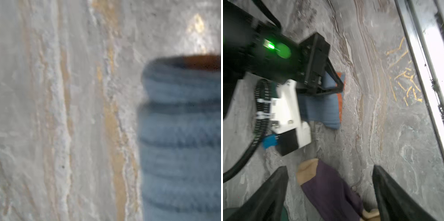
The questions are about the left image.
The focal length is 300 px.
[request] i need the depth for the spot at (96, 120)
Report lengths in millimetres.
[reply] Roughly 115 millimetres from the viewpoint.
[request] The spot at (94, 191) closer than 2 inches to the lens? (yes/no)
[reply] No.
